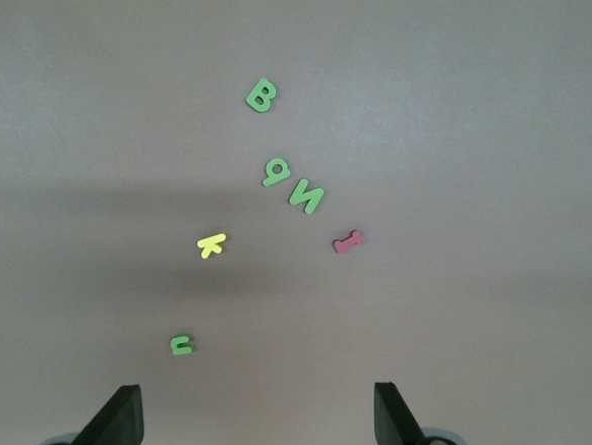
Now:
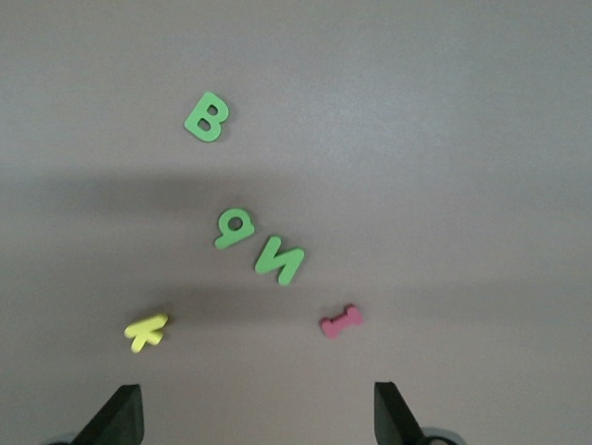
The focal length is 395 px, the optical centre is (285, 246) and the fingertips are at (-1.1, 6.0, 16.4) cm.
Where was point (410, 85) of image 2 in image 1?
[399, 76]
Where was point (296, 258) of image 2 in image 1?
[318, 194]
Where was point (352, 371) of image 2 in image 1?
[354, 280]
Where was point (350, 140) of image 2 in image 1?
[358, 113]
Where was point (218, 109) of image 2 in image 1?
[269, 90]
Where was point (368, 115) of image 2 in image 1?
[370, 96]
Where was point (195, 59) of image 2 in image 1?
[255, 56]
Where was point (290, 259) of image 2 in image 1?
[313, 195]
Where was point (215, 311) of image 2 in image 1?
[259, 234]
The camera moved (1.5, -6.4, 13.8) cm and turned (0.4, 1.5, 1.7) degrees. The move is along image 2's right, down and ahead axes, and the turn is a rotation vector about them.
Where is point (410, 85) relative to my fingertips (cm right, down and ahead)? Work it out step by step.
In image 1: (399, 76)
Lens distortion: small
Without the rotation = (399, 76) rotated by (-0.4, -1.5, -1.7) degrees = (383, 77)
Parallax in x = 383 - 410 = -27 px
Pixels from centre = 383 - 285 = 98 px
Depth = (focal length · move right - pixels from centre · move ahead) / parallax = (395 · 1.5 - 98 · 13.8) / (-27) = (592.5 - 1352.4) / (-27) = -759.9 / (-27) = 28.1 cm
Right of the camera ≈ 9.0 cm
Down from the camera ≈ -11.6 cm
Offset = (right, down, depth) - fingertips = (9.0, -11.6, 28.1) - (-1.1, 6.0, 16.4) = (10.1, -17.6, 11.7) cm
Between the fingers? no
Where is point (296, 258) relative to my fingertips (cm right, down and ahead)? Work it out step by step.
In image 1: (318, 194)
Lens distortion: small
Without the rotation = (318, 194) rotated by (-0.4, -1.5, -1.7) degrees = (306, 196)
Parallax in y = 196 - 258 = -62 px
Pixels from centre = 196 - 246 = -50 px
Depth = (focal length · move down - pixels from centre · move ahead) / parallax = (395 · (-6.4) - (-50) · 13.8) / (-62) = (-2528 - (-690)) / (-62) = -1838 / (-62) = 29.6 cm
Right of the camera = (x - centre x) · depth / focal length = (296 - 285) · 29.6 / 395 = 0.8 cm
Down from the camera = (y - centre y) · depth / focal length = (258 - 246) · 29.6 / 395 = 0.9 cm
Offset = (right, down, depth) - fingertips = (0.8, 0.9, 29.6) - (-1.1, 6.0, 16.4) = (1.9, -5.1, 13.2) cm
Between the fingers? no
